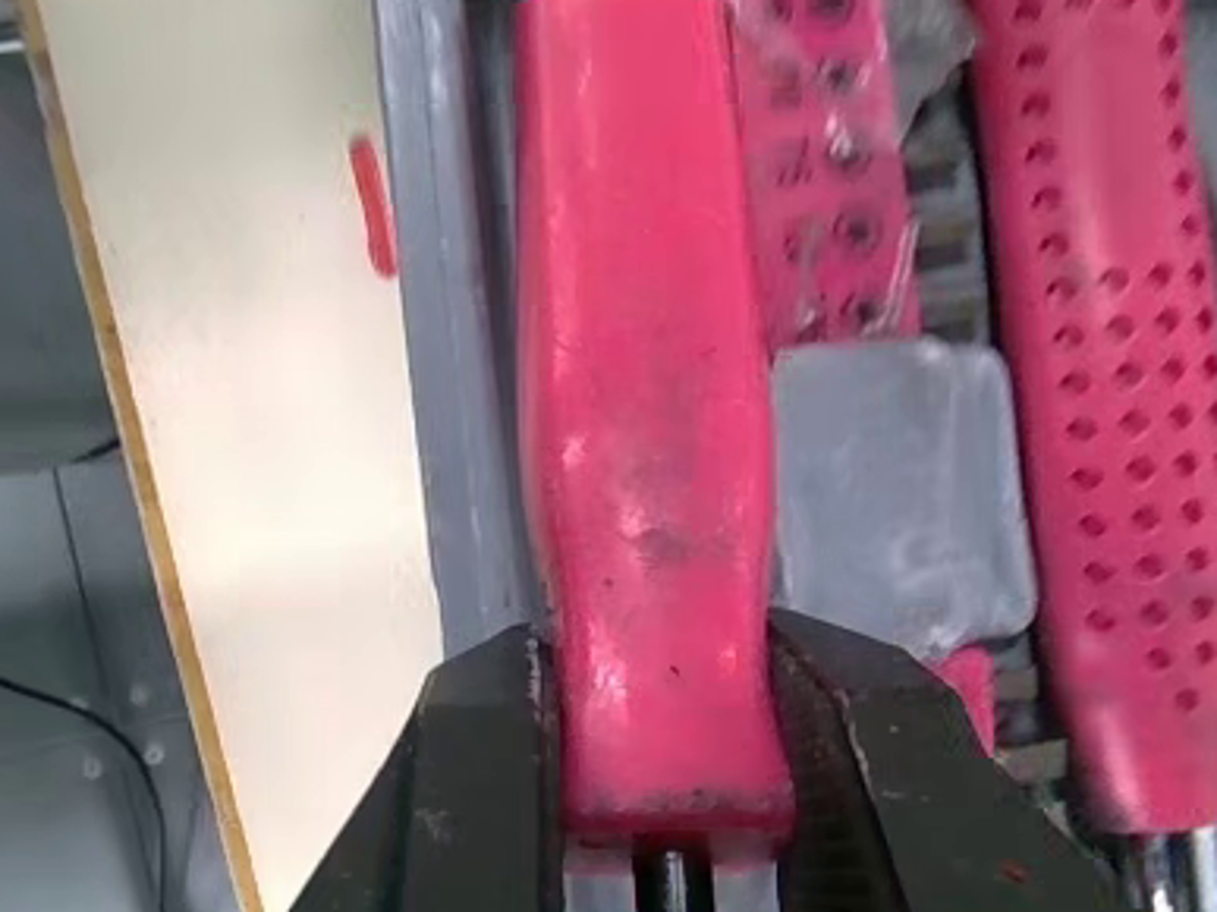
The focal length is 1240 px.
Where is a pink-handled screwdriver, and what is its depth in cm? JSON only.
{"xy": [636, 432], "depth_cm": 9.1}
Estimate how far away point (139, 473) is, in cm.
14.3
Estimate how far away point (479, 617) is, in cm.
11.9
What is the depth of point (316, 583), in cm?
14.0
